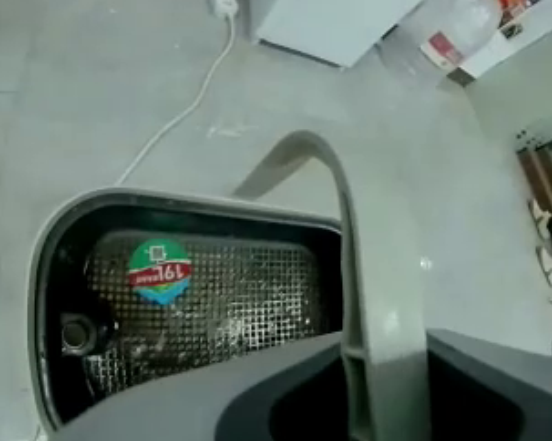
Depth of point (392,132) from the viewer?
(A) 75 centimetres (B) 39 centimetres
A
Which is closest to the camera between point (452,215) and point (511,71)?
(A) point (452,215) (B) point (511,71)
A
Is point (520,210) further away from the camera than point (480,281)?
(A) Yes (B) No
A
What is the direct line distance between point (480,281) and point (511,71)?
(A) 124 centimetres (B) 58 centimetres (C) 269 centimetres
A
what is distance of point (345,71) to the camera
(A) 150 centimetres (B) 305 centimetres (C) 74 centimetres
C
